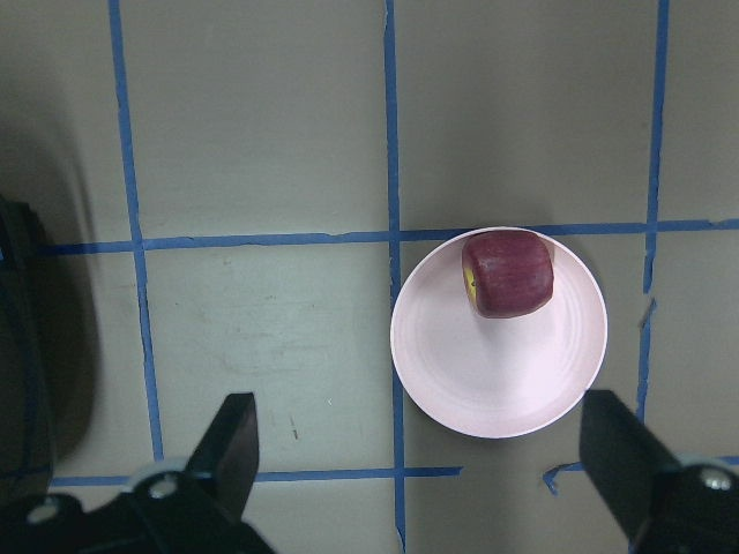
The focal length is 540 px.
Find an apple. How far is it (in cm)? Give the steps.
Location: (508, 272)
Endpoints: (508, 230), (508, 317)
Size in pixels = 317 − 230 = 87 px
True size ≈ 7.3 cm
Distance = focal length × true size / size in pixels = 540 × 7.3 / 87 = 45.3 cm
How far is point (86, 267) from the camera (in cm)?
50.9
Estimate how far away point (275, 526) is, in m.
0.554
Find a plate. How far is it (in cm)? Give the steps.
Location: (497, 369)
Endpoints: (390, 332), (606, 332)
Size in pixels = 606 − 390 = 216 px
True size ≈ 19.9 cm
Distance = focal length × true size / size in pixels = 540 × 19.9 / 216 = 49.8 cm
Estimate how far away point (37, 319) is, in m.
0.517
